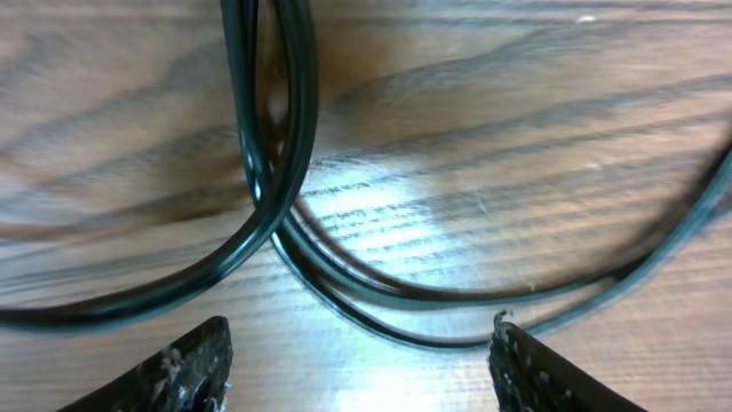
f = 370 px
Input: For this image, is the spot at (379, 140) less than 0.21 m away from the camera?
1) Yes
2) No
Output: 1
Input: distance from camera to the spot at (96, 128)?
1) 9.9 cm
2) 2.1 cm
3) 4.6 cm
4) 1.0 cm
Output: 1
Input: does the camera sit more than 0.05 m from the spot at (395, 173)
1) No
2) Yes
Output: 2
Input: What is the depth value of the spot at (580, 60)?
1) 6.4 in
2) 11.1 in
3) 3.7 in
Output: 3
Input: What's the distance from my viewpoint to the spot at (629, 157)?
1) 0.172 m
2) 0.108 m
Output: 2
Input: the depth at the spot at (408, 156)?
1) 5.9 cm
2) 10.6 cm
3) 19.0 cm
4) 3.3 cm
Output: 2
